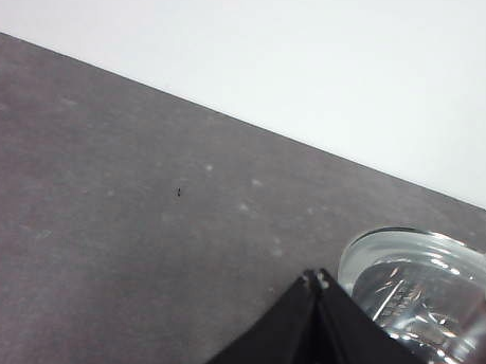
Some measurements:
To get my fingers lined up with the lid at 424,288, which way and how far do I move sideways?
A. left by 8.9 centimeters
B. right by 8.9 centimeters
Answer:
B. right by 8.9 centimeters
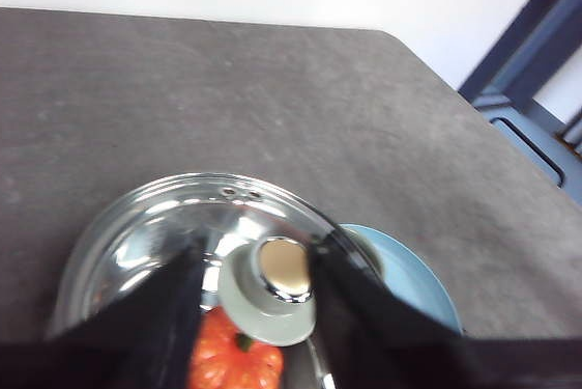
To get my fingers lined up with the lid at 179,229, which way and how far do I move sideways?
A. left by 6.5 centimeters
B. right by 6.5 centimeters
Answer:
A. left by 6.5 centimeters
